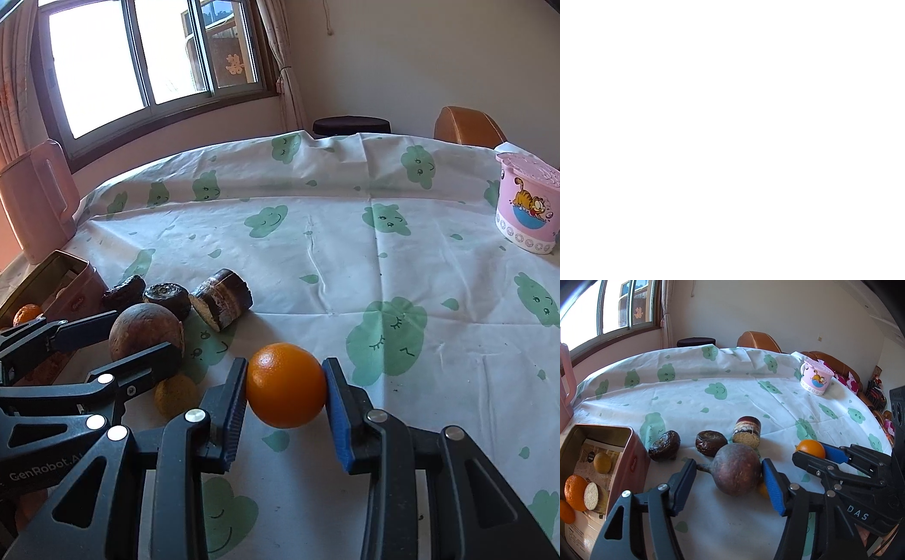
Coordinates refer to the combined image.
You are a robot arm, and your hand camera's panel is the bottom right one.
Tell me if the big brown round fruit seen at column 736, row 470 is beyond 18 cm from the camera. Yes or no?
no

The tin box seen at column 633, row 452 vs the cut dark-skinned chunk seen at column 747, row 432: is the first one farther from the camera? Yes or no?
no

